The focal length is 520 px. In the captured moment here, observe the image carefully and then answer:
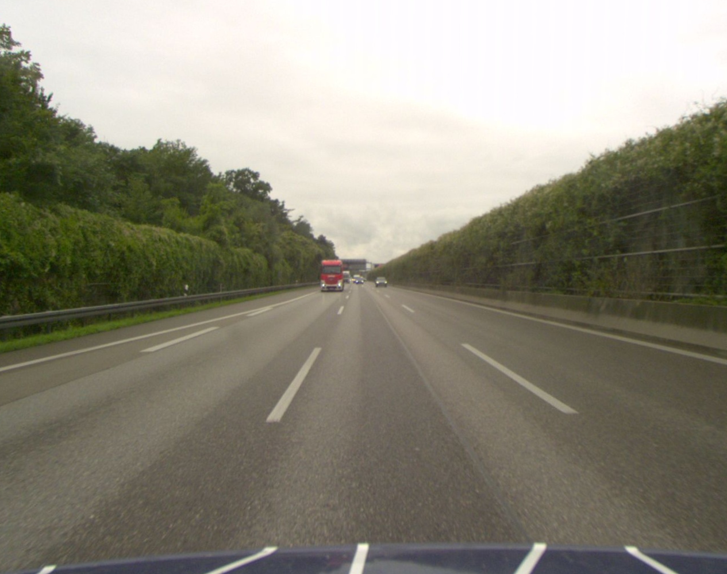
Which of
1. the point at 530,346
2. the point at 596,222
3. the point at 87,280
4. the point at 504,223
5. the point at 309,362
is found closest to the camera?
the point at 309,362

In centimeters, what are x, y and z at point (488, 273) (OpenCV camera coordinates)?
(694, -74, 2912)

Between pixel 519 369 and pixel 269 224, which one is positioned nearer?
pixel 519 369

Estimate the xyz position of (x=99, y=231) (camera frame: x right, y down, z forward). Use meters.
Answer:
(-10.67, -2.25, 21.15)

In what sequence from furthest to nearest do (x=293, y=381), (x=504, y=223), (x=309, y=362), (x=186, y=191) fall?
(x=186, y=191) → (x=504, y=223) → (x=309, y=362) → (x=293, y=381)

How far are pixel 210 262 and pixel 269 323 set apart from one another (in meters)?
19.5

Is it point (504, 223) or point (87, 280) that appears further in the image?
point (504, 223)

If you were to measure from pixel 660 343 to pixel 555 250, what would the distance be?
7.51 m

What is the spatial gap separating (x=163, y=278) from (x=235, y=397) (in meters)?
22.5

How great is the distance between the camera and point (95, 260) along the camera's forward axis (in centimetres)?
2033

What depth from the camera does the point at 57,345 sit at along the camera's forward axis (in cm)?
1466

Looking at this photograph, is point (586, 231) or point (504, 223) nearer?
point (586, 231)

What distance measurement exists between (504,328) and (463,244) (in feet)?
62.4

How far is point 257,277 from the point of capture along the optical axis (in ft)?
180

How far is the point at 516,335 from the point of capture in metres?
14.2

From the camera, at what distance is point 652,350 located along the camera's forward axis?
10.7 meters

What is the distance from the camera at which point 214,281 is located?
3891 cm

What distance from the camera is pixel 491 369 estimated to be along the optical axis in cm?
913

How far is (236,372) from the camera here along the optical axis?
9.62 meters

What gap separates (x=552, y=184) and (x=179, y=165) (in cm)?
5029

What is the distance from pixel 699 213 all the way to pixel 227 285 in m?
36.2

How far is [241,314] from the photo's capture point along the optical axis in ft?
82.0

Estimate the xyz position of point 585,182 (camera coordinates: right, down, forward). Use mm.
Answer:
(6797, -3184, 15963)
